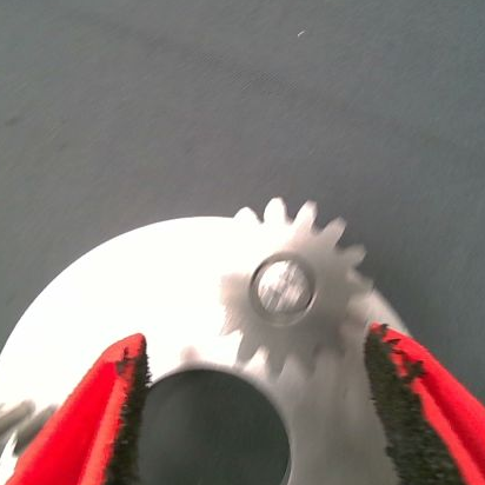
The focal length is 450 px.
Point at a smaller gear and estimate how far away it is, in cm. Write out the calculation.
Pixel: (288, 292)
Opposite edges: (228, 276), (350, 300)
Size in the image = sqrt((350 - 228)^2 + (300 - 276)^2) = 124 px
True size ≈ 3.5 cm
Depth = focal length * true size / size in the image = 450 * 3.5 / 124 = 12.7 cm
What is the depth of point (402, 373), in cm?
7.7
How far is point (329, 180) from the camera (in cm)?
14.5
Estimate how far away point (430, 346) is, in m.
0.139
